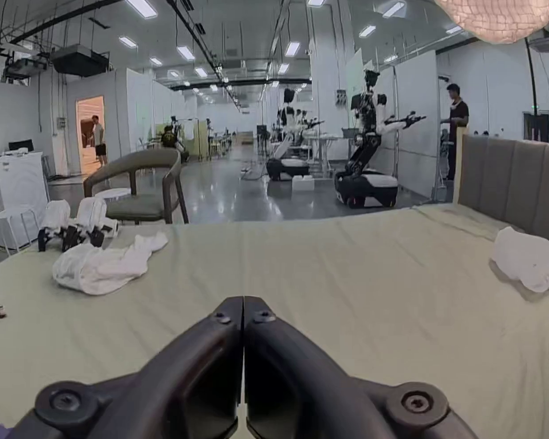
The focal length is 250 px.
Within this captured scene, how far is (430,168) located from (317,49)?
4327 millimetres

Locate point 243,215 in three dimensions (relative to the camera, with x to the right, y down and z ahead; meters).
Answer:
(-0.342, -0.045, 2.789)

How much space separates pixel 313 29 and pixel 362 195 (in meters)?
4.915

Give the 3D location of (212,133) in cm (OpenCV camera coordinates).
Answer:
(-181.0, -253.2, 692.4)

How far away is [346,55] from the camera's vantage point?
511.1 centimetres

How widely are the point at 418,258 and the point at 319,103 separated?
18.440ft

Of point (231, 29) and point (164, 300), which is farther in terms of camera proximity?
point (231, 29)

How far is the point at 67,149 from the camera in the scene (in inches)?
215.73

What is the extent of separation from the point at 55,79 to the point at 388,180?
27.398 feet

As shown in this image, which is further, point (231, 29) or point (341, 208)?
point (231, 29)

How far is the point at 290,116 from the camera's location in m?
3.863

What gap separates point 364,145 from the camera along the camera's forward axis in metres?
2.649

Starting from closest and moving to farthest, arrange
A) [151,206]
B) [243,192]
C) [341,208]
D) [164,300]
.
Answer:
[164,300] → [151,206] → [341,208] → [243,192]

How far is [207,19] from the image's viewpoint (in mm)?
5583

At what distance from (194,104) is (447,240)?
7611 millimetres

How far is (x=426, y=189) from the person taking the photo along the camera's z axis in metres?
2.795

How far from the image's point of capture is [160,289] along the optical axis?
0.566 m

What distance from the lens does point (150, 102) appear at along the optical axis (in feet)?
21.022

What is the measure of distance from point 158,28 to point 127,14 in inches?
41.25

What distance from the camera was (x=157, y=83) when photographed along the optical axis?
20.269 feet

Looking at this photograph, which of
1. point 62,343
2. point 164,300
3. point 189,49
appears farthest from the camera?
point 189,49

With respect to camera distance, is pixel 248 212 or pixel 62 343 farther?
pixel 248 212

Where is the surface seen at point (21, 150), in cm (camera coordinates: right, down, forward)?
(-243.8, -59.1, 152.1)
